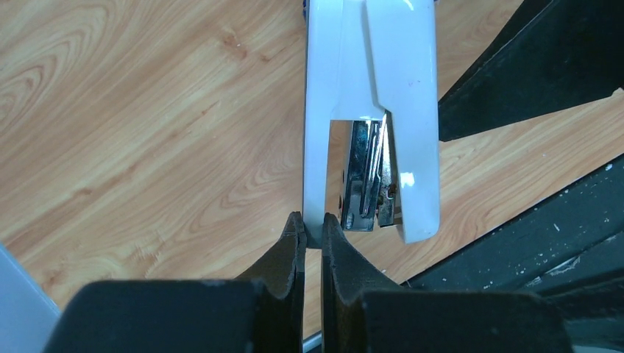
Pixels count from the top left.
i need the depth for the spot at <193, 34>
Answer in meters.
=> I'd estimate 0.289 meters.
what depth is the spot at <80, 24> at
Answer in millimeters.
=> The spot at <80, 24> sits about 291 millimeters away.
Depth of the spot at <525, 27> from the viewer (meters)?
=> Approximately 0.104 meters.
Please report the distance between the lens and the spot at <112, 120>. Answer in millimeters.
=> The depth is 306 millimeters.
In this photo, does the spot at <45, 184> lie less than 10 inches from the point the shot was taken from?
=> no
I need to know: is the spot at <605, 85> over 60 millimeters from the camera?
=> yes
